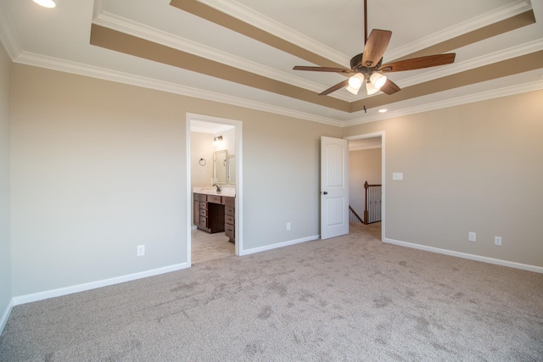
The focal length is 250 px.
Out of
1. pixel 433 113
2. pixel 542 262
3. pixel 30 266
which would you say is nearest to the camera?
pixel 30 266

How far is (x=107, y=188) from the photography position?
2.77 m

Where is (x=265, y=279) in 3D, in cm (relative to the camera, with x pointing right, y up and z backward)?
(-8, -116, -290)

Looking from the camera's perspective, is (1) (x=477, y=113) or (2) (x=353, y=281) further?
(1) (x=477, y=113)

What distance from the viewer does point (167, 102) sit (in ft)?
10.3

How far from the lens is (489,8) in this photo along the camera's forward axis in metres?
2.24

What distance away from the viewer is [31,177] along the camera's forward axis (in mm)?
2393

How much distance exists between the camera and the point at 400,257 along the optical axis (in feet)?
12.2

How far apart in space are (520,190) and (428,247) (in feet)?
4.76

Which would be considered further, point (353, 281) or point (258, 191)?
point (258, 191)

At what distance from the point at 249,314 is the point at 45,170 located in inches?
96.4

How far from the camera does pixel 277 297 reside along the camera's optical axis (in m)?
2.46

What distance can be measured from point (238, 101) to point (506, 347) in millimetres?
3795

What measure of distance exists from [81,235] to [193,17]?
8.11 feet

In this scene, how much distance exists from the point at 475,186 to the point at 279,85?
3230 millimetres

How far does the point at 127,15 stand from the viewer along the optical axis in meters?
2.18

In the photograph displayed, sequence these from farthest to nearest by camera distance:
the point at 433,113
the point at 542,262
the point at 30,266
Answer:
the point at 433,113, the point at 542,262, the point at 30,266

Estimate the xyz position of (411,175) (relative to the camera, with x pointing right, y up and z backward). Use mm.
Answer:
(2452, 104, -4285)

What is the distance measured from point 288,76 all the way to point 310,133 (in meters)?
1.55

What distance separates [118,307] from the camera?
2.29 m

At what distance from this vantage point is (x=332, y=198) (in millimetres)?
4930

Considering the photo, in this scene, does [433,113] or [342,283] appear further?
[433,113]

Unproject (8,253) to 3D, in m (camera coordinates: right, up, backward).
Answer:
(-2.37, -0.66, -2.22)
